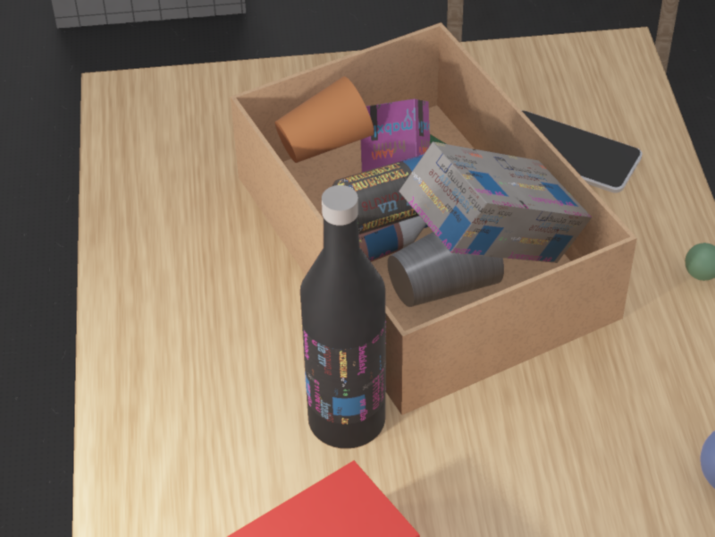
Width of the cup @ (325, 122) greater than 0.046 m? Yes
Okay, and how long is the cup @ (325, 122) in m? 0.10 m
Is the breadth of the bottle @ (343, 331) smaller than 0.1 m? Yes
